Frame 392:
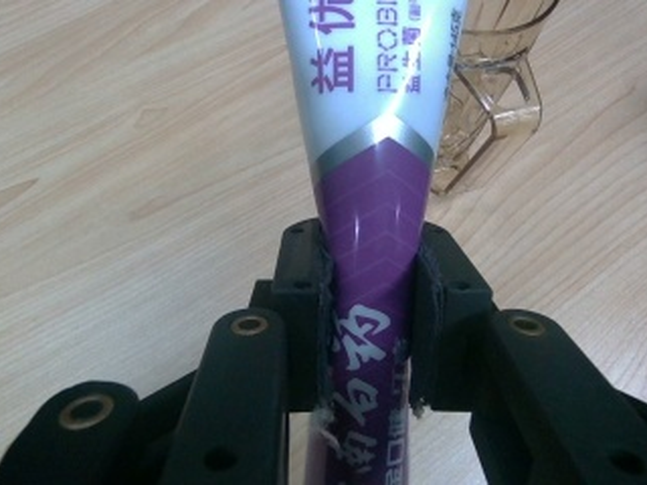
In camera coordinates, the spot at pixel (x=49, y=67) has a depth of 28.2 centimetres.
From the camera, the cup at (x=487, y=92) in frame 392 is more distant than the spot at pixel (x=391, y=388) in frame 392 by 8.2 centimetres.
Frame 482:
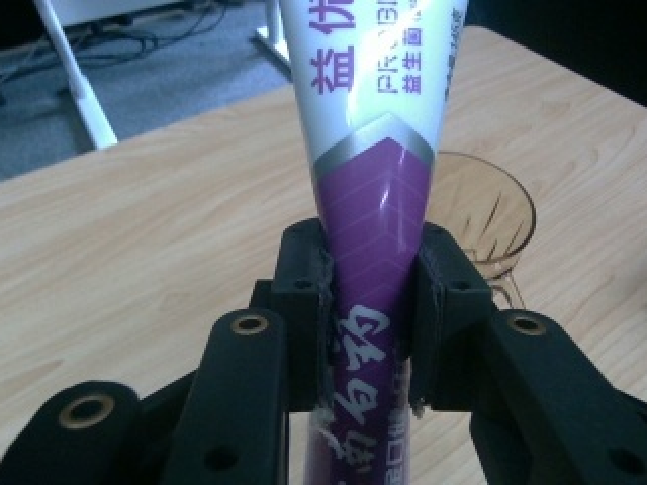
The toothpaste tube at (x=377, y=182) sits 8.4 centimetres from the camera.
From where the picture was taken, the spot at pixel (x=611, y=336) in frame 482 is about 28.2 centimetres away.
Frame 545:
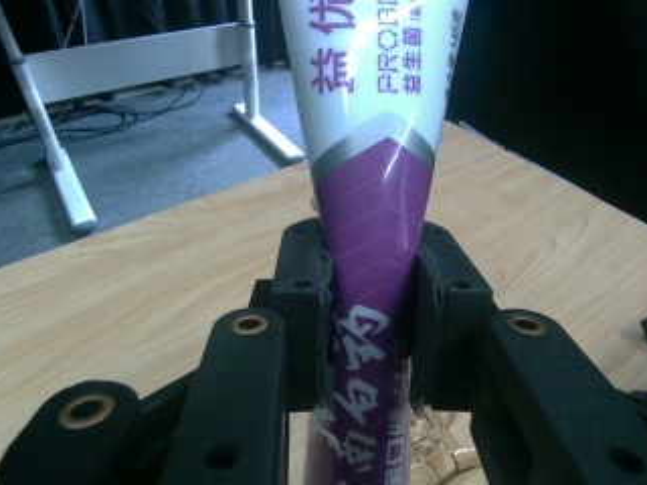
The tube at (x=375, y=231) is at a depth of 8.6 centimetres.
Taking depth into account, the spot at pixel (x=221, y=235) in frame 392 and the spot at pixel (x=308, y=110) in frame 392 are 16.4 centimetres apart.
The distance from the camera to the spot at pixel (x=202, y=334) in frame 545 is 33.0 centimetres.
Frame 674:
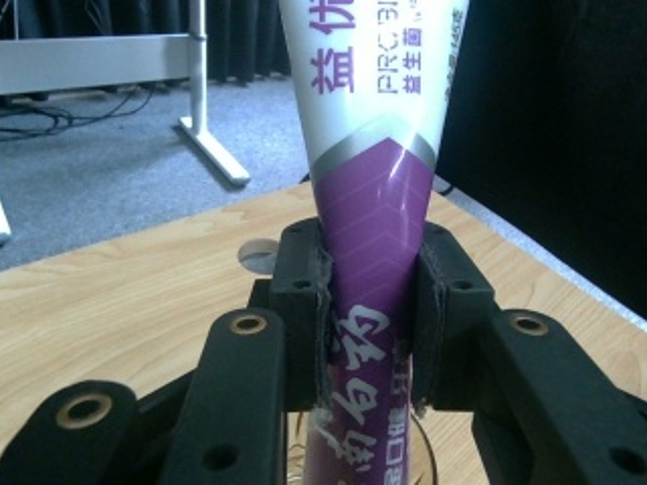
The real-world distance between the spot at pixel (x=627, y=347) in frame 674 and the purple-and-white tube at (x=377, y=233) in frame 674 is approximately 41.6 centimetres.
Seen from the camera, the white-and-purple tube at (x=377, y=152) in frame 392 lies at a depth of 8.2 centimetres.
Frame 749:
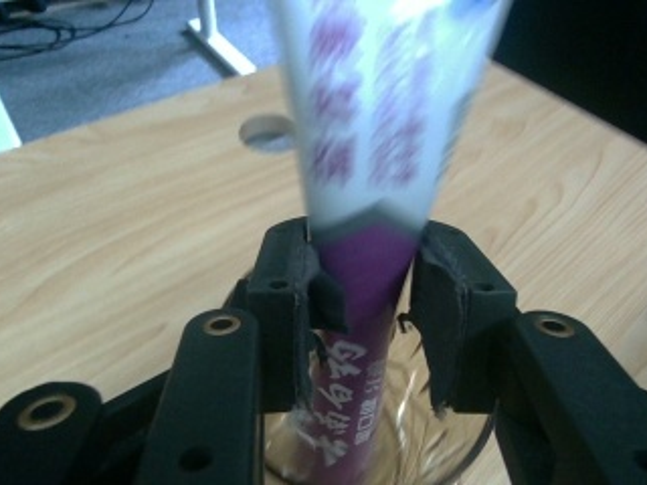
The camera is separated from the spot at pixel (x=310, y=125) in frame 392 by 8.4 centimetres.
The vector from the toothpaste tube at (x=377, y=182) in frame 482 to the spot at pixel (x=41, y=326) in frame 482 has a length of 28.1 centimetres.
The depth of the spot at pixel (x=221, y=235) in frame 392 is 23.7 centimetres.
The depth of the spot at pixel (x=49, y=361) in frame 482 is 26.4 centimetres.
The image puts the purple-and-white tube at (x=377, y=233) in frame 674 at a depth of 8.6 centimetres.
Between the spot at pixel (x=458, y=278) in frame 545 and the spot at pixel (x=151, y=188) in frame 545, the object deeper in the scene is the spot at pixel (x=151, y=188) in frame 545.
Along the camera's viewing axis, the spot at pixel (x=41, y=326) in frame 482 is 27.9 centimetres out.
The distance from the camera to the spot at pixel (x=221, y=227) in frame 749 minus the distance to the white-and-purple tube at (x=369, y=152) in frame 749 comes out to 19.3 centimetres.
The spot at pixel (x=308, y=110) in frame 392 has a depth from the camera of 8.3 centimetres.
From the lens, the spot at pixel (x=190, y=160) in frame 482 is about 38.9 centimetres away.
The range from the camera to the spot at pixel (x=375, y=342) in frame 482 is 9.0 centimetres.
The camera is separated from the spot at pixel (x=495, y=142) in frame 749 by 35.5 centimetres.
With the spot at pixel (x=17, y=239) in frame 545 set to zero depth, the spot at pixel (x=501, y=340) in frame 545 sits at -122.3 centimetres.
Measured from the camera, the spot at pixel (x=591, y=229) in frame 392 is 24.2 centimetres away.
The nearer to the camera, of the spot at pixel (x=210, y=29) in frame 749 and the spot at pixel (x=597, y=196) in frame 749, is the spot at pixel (x=597, y=196) in frame 749.
